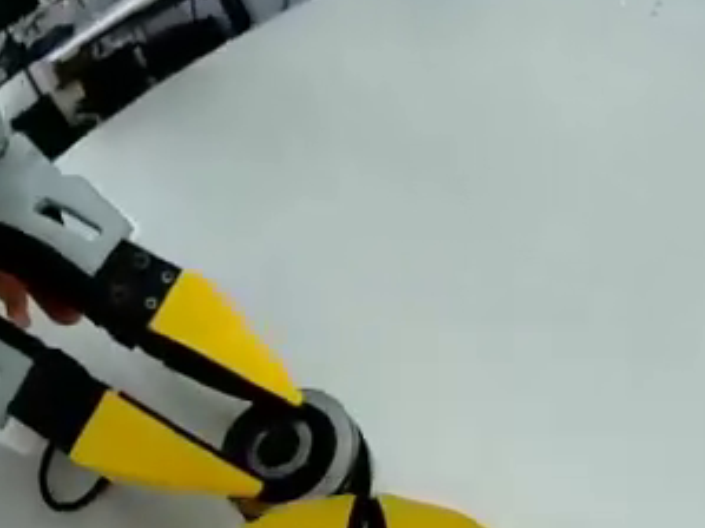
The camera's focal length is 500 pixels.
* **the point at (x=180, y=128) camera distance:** 0.413 metres.
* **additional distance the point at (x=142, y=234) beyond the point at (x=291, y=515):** 0.200 metres.
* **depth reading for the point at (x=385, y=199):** 0.229 metres.
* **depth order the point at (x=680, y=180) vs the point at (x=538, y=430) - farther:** The point at (x=680, y=180).
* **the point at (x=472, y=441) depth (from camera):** 0.132 metres.
